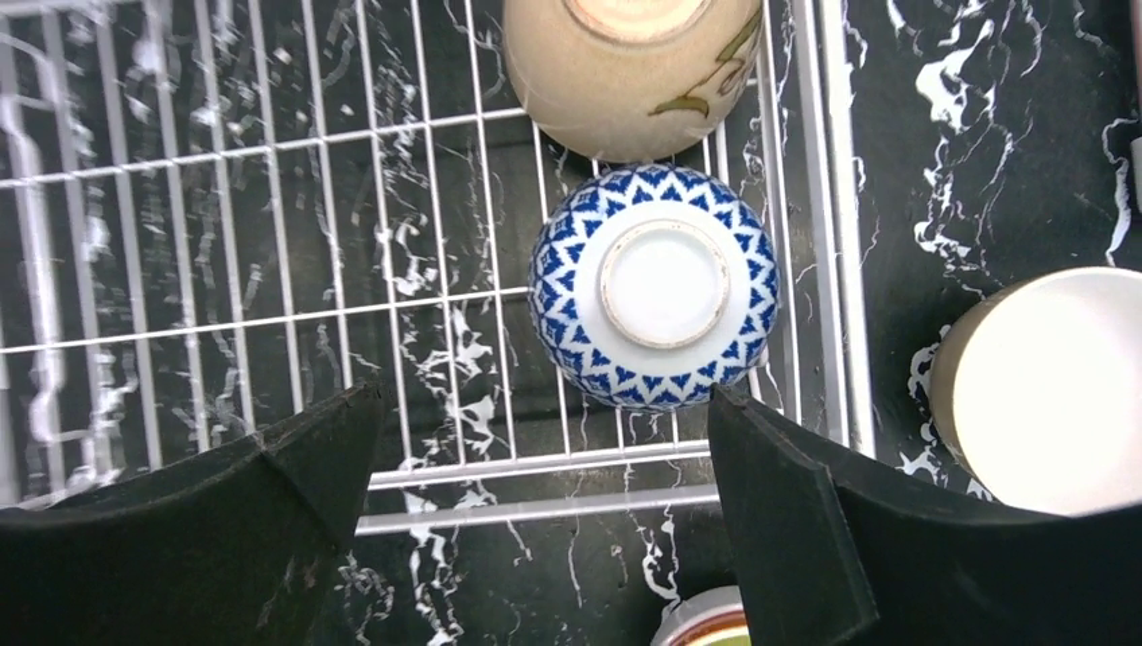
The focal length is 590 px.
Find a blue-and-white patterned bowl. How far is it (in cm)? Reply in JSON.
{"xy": [652, 276], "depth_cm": 21.9}
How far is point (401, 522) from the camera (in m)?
0.333
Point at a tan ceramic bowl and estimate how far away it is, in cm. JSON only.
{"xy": [1036, 366], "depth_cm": 29.5}
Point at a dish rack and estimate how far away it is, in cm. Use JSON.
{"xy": [228, 285], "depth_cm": 33.5}
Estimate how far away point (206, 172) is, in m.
0.333
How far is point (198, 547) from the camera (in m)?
0.075
